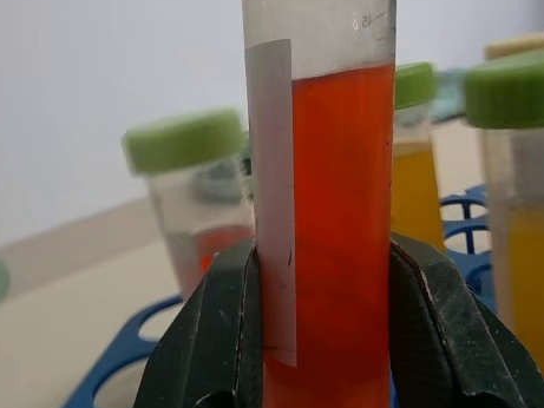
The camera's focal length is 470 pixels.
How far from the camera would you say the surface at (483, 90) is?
Estimated at 9 centimetres.

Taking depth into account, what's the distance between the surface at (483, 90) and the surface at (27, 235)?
That's roughly 55 centimetres.

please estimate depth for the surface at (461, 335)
Close to 6 centimetres.

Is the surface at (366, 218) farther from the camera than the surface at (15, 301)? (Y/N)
N

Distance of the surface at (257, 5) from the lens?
Estimated at 8 centimetres.

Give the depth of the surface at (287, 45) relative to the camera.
It's roughly 7 centimetres from the lens.

